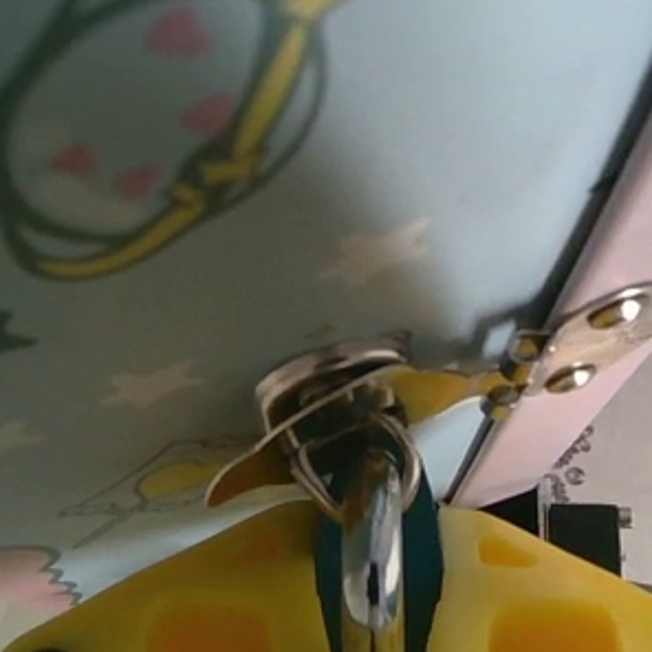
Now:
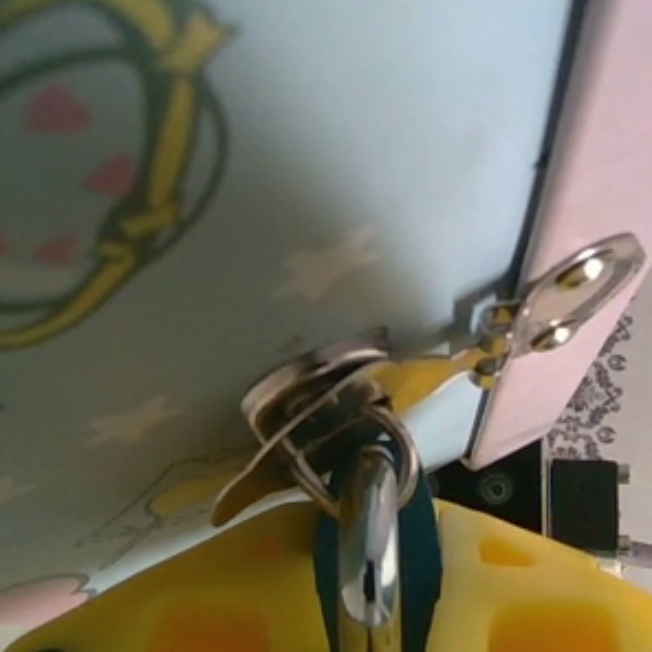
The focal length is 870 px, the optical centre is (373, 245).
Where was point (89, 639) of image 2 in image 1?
on the gripper
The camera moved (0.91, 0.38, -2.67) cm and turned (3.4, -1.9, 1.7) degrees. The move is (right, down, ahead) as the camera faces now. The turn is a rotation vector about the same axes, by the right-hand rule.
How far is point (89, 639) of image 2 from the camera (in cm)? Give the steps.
In image 1: it moves with the camera, so can't triangulate
Depth: about 6.4 cm
